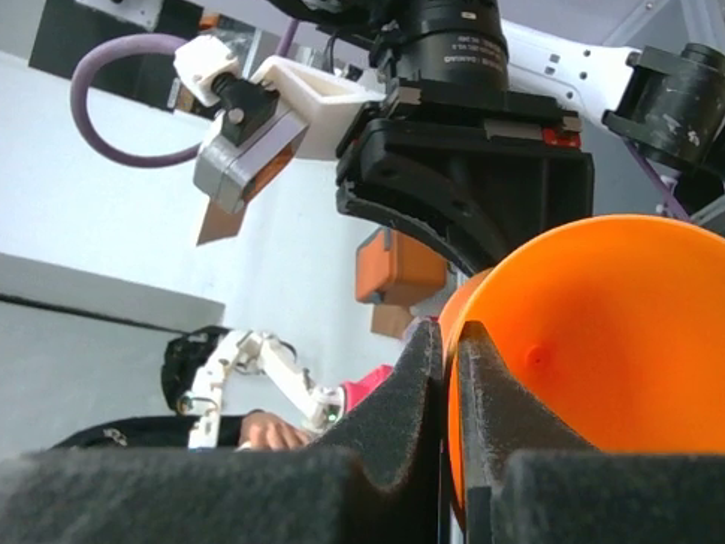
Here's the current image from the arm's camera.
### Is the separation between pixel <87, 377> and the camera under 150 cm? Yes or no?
No

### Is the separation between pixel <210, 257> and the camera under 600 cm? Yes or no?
Yes

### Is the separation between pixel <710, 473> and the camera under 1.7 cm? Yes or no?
No

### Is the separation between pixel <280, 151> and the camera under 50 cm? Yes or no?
Yes

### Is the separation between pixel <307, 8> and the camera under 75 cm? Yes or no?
Yes

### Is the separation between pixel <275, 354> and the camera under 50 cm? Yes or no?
No

